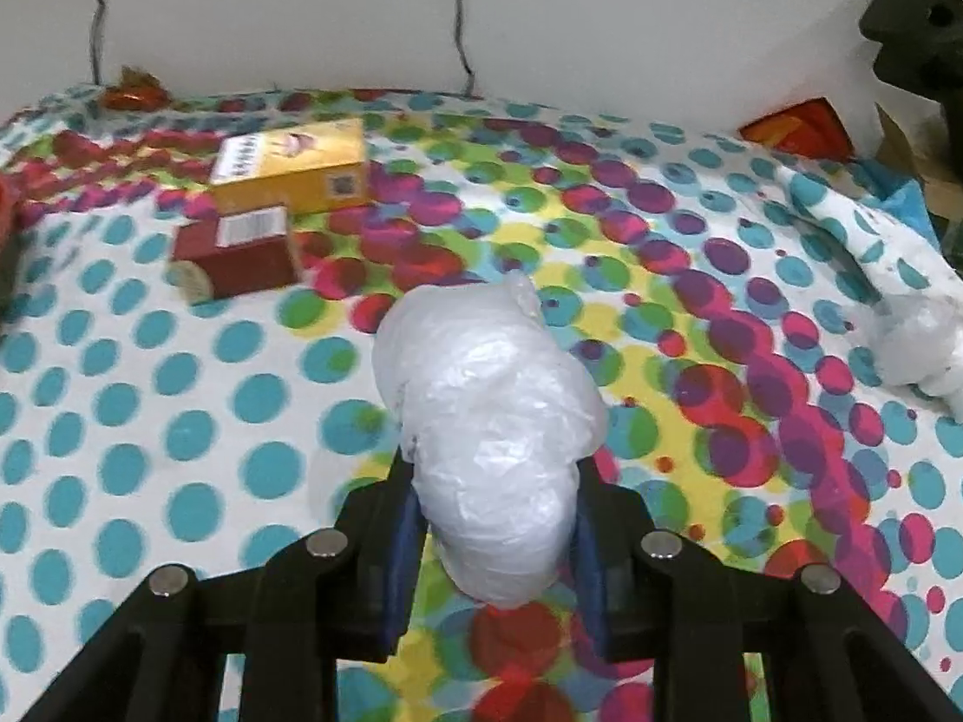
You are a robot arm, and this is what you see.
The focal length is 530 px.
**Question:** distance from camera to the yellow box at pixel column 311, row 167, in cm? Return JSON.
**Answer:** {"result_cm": 26.2}

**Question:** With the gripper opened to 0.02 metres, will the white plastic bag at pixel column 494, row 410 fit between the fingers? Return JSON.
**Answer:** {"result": false}

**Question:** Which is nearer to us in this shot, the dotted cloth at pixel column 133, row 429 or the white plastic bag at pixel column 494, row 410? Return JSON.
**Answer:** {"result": "white plastic bag"}

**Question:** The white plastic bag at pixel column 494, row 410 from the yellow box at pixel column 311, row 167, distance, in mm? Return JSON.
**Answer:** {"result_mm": 211}

